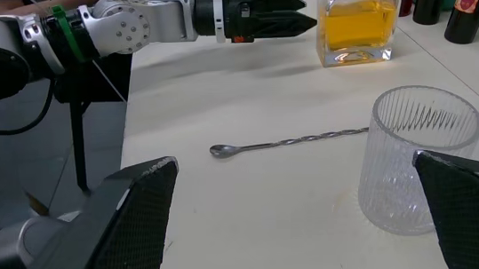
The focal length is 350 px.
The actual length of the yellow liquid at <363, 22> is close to 85 mm.
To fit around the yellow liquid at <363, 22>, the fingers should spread 53 mm.
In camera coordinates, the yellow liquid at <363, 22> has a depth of 414 mm.
